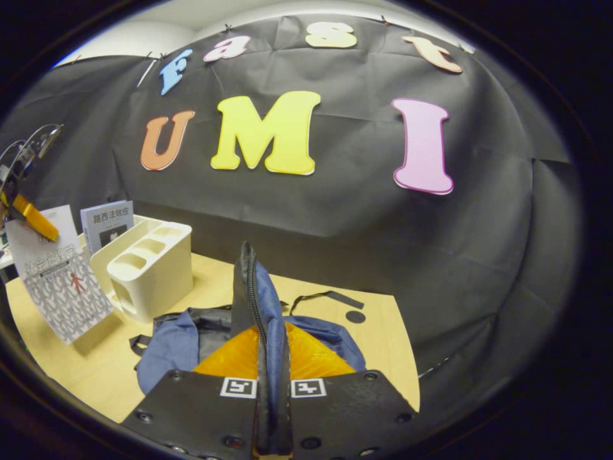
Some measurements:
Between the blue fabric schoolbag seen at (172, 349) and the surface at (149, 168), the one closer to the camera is the blue fabric schoolbag seen at (172, 349).
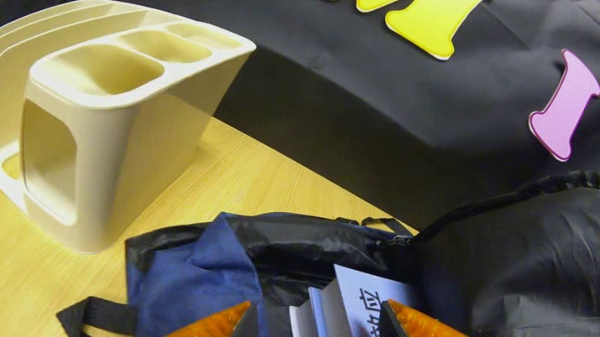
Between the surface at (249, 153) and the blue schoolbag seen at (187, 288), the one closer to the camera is the blue schoolbag seen at (187, 288).
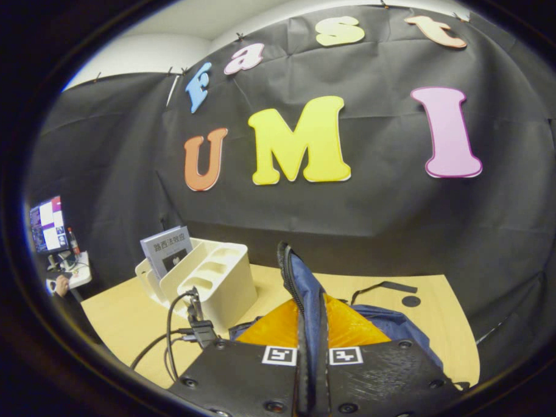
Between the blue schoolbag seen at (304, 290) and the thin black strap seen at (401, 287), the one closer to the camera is the blue schoolbag.
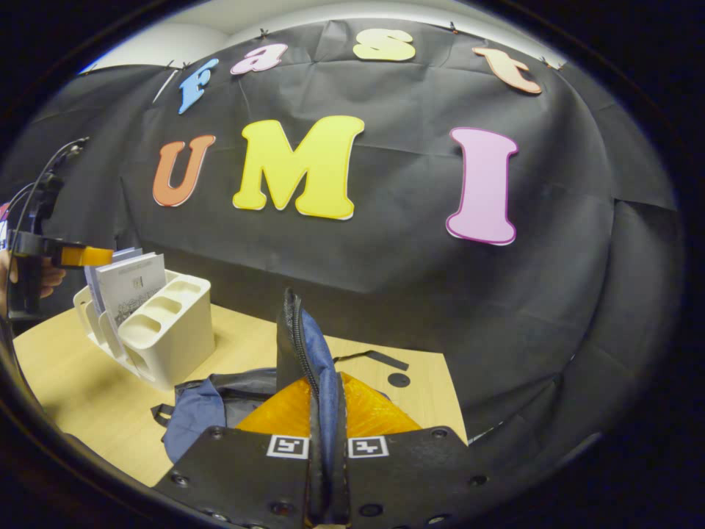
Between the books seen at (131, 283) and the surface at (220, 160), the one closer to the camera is the books seen at (131, 283).
